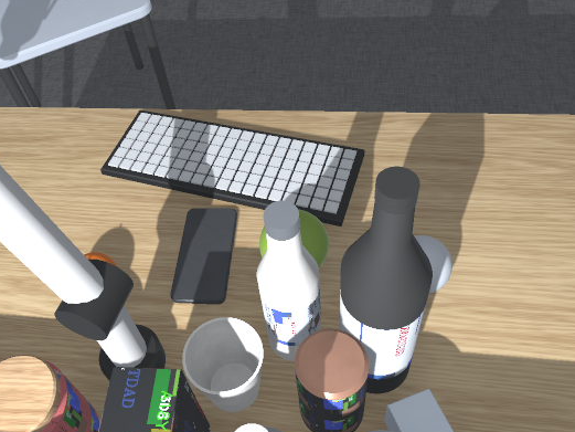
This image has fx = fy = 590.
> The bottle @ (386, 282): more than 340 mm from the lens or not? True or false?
True
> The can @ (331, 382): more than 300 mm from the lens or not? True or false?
True
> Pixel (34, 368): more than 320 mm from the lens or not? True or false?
True
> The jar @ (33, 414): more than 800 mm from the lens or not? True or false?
False
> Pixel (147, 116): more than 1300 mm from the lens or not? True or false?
False
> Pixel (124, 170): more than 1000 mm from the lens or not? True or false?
False
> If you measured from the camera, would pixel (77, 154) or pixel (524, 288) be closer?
The closer one is pixel (524, 288).
